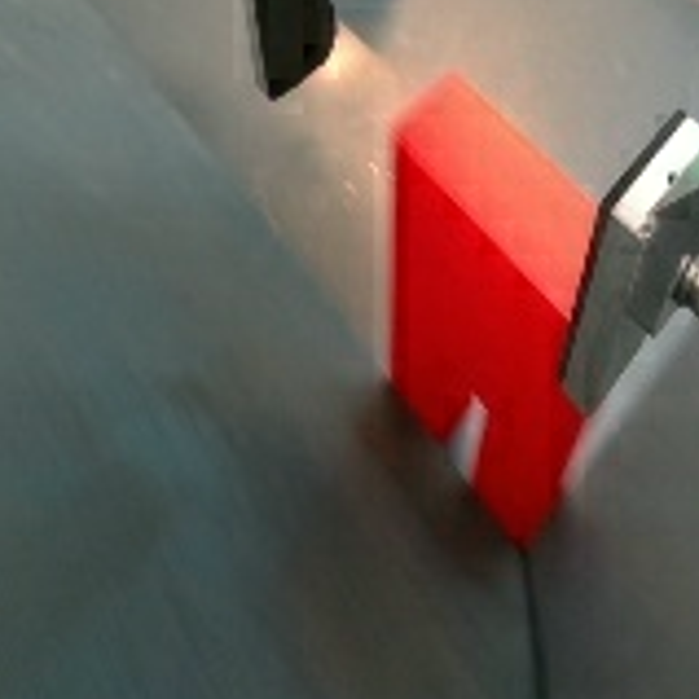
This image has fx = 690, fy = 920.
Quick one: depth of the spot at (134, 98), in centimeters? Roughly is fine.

Roughly 28 cm.

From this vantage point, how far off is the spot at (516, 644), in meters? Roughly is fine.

Estimated at 0.18 m.

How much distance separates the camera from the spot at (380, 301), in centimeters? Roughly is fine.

Estimated at 27 cm.

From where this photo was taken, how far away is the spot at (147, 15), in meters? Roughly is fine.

About 0.34 m from the camera.

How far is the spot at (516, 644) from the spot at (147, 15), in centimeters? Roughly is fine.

Just about 28 cm.

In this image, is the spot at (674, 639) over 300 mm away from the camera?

no

